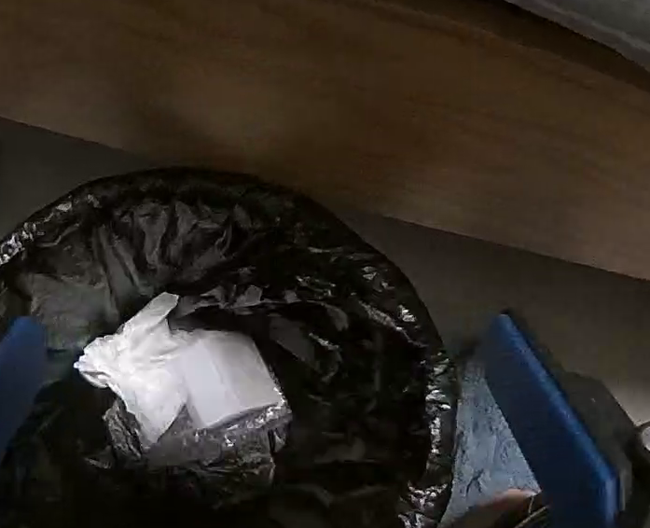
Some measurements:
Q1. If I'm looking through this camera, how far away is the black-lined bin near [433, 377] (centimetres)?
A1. Maybe 29.1 cm.

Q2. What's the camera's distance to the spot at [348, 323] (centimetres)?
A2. Looks like 32.2 cm.

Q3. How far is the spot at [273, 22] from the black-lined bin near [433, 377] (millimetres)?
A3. Somewhere around 196 mm.

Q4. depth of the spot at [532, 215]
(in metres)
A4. Maybe 0.273 m.

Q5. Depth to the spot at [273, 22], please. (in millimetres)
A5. Approximately 167 mm.

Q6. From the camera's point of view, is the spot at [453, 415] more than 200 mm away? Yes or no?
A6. Yes.

